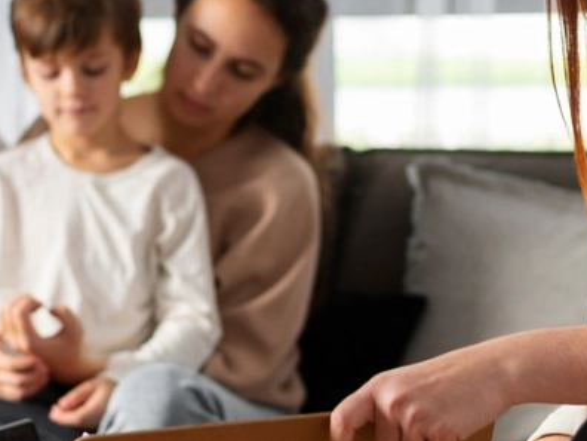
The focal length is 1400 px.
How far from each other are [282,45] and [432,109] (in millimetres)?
830

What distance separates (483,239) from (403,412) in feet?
4.25

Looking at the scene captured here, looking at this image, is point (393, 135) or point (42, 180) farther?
point (393, 135)

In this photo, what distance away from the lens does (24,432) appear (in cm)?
143

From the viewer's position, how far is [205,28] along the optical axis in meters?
2.08

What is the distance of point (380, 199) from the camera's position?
2.34 m

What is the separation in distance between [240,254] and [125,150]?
0.75ft

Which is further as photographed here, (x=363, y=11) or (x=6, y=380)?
(x=363, y=11)

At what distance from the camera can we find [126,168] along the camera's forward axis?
2.01 meters

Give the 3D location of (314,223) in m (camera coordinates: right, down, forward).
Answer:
(0.03, 0.00, 2.09)

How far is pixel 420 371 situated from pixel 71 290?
1.07 metres

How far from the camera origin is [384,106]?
2.93 m

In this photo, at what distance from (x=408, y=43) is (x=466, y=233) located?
800 mm

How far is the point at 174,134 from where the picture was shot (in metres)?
2.20

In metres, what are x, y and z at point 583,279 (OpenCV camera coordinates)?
(0.43, 0.09, 2.10)

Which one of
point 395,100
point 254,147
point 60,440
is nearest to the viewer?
point 60,440

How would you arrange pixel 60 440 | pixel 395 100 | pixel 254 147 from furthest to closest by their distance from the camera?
pixel 395 100
pixel 254 147
pixel 60 440

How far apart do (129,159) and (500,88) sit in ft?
3.54

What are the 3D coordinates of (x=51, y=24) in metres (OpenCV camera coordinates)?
(-0.33, -0.27, 1.91)

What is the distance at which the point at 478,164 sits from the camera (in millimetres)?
2344

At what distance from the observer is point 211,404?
178 cm

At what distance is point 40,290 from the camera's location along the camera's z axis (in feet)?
6.38
